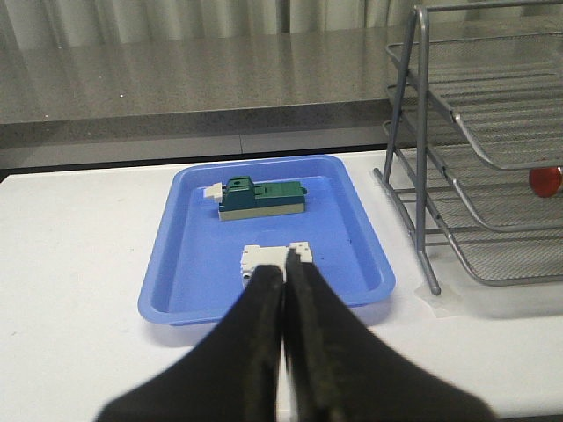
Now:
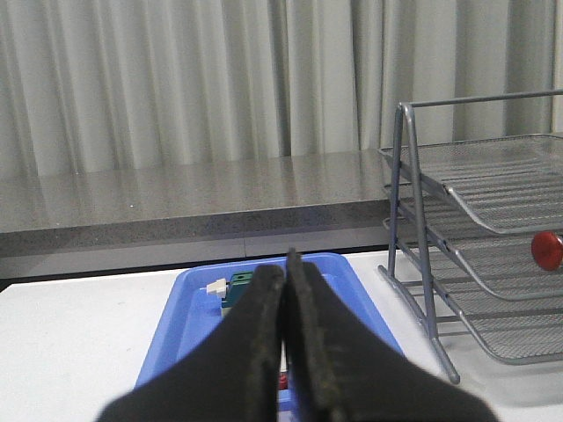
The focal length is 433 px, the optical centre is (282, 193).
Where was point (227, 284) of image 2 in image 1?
[223, 188]
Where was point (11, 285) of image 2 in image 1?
[8, 176]
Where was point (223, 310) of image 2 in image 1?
[220, 215]
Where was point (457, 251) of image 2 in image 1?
[455, 180]
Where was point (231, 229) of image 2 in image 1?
[227, 127]
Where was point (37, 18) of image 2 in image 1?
out of view
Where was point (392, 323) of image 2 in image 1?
[382, 231]
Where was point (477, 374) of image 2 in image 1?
[456, 286]
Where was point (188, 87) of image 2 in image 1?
out of view
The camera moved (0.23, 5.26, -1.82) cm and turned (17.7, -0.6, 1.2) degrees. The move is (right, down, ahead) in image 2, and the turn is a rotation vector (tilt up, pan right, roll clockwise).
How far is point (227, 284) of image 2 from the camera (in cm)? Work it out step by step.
Same point in image 1: (223, 188)
Lens distortion: small
Without the rotation = (223, 188) rotated by (-17.7, 0.6, -1.2) degrees = (226, 327)
Parallax in y = 327 - 284 = 43 px
Pixels from centre = 327 - 193 = 134 px
Depth = (focal length * move down - pixels from centre * move ahead) / parallax = (433 * 5.26 - 134 * (-1.82)) / 43 = (2277.58 - (-243.88)) / 43 = 2521.46 / 43 = 58.6 cm
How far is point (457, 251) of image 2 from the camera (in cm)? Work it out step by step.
Same point in image 1: (455, 180)
Lens distortion: small
Without the rotation = (455, 180) rotated by (-17.7, 0.6, -1.2) degrees = (468, 313)
Parallax in y = 313 - 251 = 62 px
Pixels from centre = 313 - 193 = 120 px
Depth = (focal length * move down - pixels from centre * move ahead) / parallax = (433 * 5.26 - 120 * (-1.82)) / 62 = (2277.58 - (-218.4)) / 62 = 2495.98 / 62 = 40.3 cm
